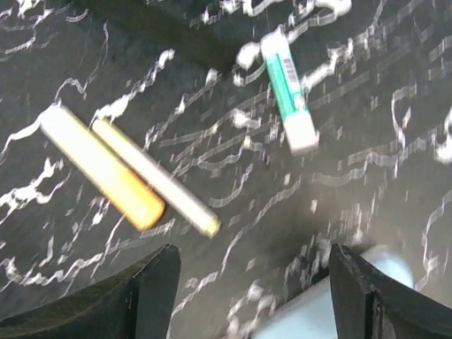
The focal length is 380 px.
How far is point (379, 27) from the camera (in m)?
0.27
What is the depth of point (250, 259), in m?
0.27
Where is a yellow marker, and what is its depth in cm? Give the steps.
Location: (118, 183)
Opposite edges: (88, 178), (111, 155)
Size in pixels = √((111 − 88)² + (178 − 155)²) = 33 px
Real size ≈ 2.4 cm
Distance from the camera = focal length × real size ÷ size in pixels = 380 × 2.4 ÷ 33 = 27.6 cm
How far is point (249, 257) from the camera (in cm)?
27.3
